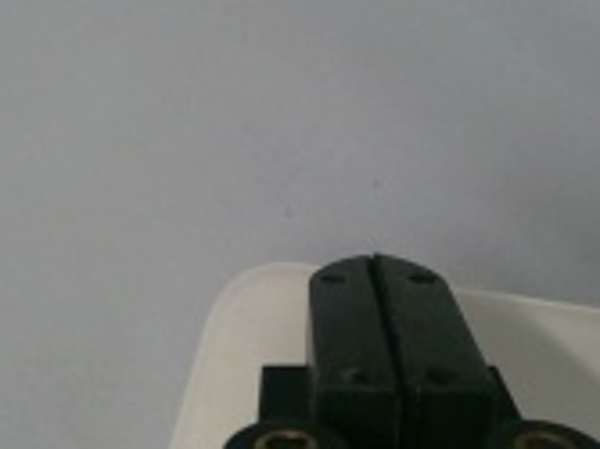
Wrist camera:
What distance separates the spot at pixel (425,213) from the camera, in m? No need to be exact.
0.16 metres
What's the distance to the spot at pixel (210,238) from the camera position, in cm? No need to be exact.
16 centimetres
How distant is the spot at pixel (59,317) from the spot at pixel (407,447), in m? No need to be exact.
0.11 metres
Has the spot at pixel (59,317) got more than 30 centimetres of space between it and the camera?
no
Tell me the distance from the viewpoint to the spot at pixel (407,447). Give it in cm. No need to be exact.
7 centimetres
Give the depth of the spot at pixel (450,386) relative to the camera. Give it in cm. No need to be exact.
7 centimetres
